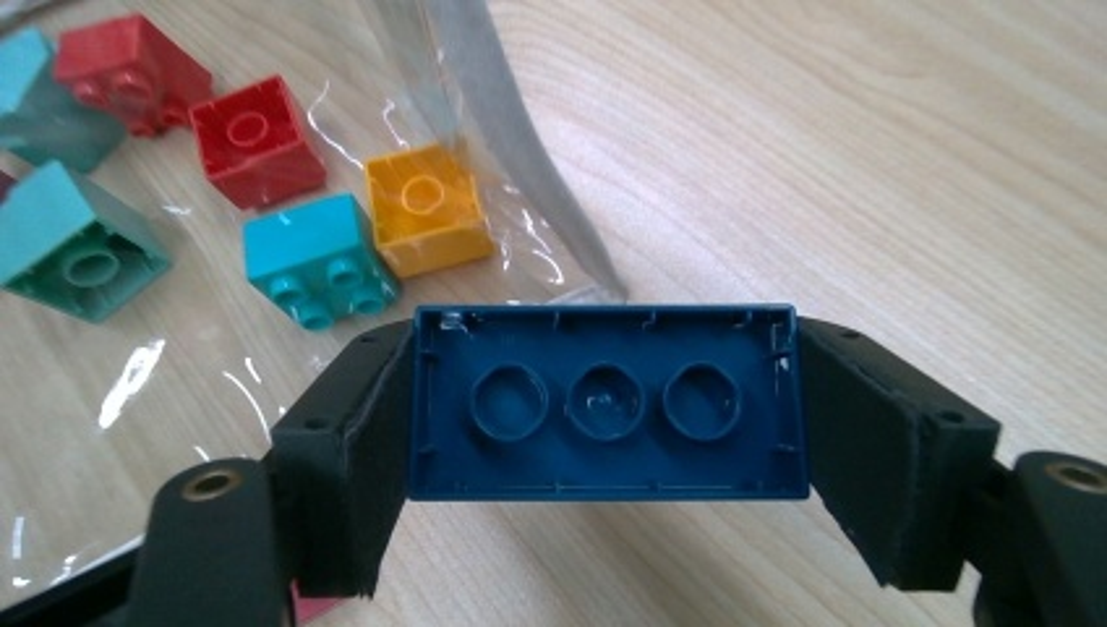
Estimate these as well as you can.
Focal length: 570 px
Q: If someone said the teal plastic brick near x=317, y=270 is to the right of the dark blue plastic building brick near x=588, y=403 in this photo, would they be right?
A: no
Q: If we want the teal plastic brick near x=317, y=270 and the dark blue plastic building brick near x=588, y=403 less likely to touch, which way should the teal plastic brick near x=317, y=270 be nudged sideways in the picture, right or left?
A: left
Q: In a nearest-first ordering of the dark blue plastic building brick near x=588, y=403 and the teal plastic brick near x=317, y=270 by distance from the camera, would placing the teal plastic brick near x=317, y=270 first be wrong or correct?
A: wrong
